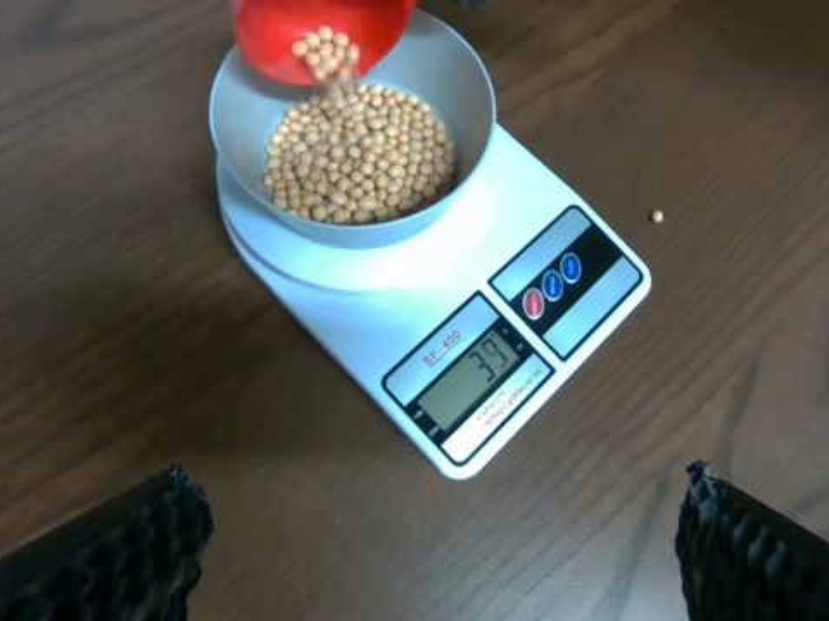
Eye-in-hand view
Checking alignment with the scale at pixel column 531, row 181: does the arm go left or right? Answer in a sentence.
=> The side of the gripper that the scale at pixel column 531, row 181 is on is the right.
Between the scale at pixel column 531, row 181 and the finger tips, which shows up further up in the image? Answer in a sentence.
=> In the image, the scale at pixel column 531, row 181 appears further up.
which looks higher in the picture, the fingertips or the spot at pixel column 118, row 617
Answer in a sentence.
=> In the picture, the fingertips appear higher than the spot at pixel column 118, row 617.
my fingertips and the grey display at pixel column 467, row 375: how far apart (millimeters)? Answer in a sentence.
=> The grey display at pixel column 467, row 375 lies roughly 174 millimeters from the fingertips.
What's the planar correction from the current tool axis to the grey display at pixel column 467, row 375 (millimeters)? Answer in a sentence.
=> The in-plane displacement from the gripper axis to the grey display at pixel column 467, row 375 amounts to 9 millimeters right and 74 millimeters down.
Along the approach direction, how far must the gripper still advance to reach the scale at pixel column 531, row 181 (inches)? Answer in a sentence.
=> To be level with the scale at pixel column 531, row 181, the gripper must still advance 9.1 inches.
